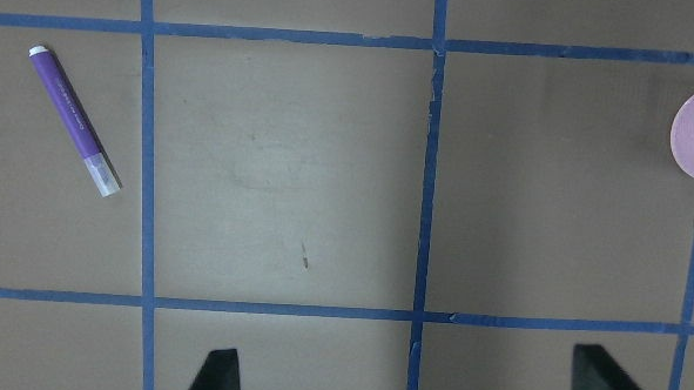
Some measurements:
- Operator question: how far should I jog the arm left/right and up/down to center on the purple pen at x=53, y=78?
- 26.6cm to the left and 9.4cm up, then it's aligned.
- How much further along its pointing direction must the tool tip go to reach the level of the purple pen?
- Something like 29.6cm.
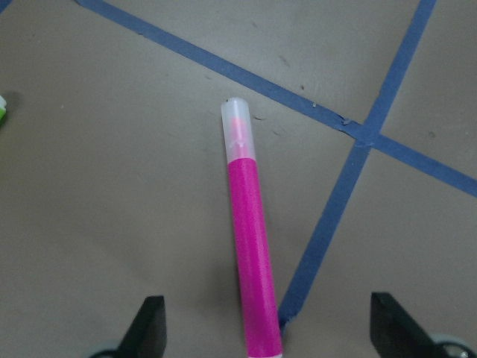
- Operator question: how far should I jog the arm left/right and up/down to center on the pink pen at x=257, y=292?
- 0.4cm to the left and 0.6cm up, then it's aligned.
